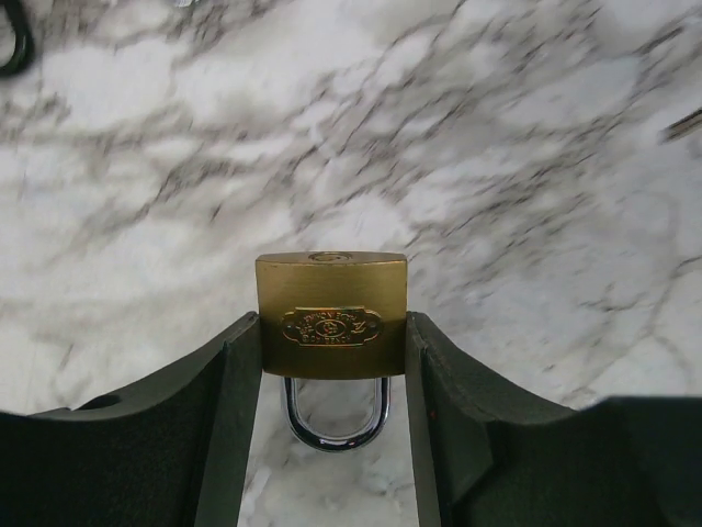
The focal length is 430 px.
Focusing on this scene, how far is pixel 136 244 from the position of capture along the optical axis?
187 millimetres

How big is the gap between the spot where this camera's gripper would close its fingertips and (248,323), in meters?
0.032

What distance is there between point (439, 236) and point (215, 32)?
0.458 ft

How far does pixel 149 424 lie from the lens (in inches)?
2.40

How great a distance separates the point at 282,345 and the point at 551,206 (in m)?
0.141

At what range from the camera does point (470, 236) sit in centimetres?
19.6

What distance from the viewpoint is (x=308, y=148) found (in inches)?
7.69

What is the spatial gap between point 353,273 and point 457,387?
0.181 ft

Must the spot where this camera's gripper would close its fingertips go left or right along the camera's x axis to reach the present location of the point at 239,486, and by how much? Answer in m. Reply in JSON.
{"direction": "left", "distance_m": 0.022}

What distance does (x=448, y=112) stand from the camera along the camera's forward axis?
0.658ft

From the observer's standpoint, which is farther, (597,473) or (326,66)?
(326,66)

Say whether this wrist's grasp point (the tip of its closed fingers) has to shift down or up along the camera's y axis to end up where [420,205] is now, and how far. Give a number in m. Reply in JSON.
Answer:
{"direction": "up", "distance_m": 0.047}

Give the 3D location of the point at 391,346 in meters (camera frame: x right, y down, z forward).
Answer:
(0.011, 0.024, 0.135)

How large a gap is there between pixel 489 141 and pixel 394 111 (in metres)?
0.047

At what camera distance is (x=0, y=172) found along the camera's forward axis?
186 mm

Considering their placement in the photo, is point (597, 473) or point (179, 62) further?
point (179, 62)

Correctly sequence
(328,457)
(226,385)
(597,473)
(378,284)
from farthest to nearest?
(328,457)
(378,284)
(226,385)
(597,473)

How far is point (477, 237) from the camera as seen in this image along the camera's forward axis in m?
0.197

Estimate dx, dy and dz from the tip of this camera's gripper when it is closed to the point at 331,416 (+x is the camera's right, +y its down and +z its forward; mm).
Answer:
(-3, 45, 37)

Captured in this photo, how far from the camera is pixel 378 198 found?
195 millimetres

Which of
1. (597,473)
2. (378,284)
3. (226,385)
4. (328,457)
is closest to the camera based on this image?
(597,473)

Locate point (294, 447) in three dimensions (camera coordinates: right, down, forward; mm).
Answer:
(-26, 77, 185)

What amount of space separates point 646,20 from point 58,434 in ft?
0.917

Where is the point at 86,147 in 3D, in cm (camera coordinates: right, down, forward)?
(-12.0, -5.4, 18.9)

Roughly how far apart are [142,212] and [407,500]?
0.562 feet

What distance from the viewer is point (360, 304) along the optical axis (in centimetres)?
13.1

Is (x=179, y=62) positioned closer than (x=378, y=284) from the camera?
No
